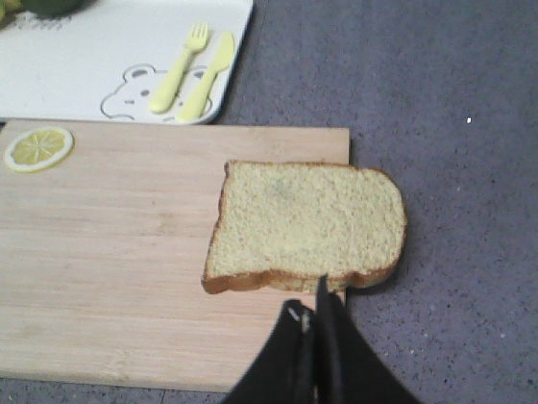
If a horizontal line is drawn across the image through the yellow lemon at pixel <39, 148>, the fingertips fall below it.
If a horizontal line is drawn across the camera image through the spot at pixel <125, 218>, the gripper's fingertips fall below it.
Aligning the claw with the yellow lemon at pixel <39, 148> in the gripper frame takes 0.242 metres left and 0.032 metres down.
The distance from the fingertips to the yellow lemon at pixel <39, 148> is 0.401 metres.
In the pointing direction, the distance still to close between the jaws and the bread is 0.226 metres.
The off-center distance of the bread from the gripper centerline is 0.009 metres left.
